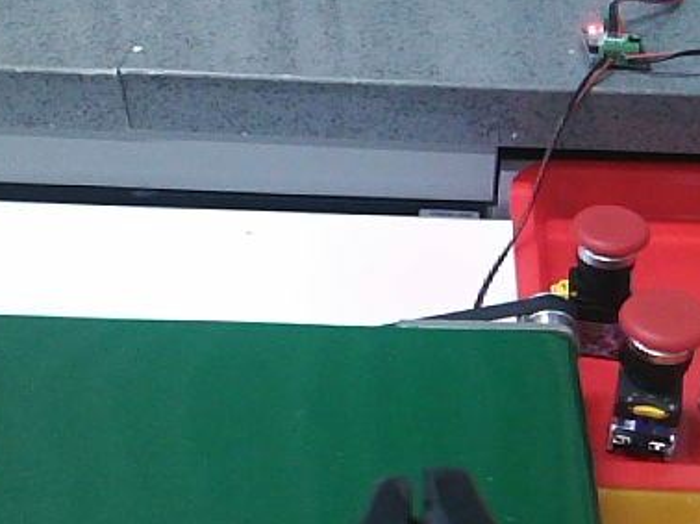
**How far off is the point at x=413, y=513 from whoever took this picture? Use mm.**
99 mm

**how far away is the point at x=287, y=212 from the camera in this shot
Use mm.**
597 mm

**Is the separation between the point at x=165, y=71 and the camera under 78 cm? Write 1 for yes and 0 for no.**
1

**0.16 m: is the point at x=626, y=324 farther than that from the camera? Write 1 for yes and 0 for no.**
1

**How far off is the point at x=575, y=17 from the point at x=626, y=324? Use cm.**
27.8 cm

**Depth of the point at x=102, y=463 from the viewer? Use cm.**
33.9 cm

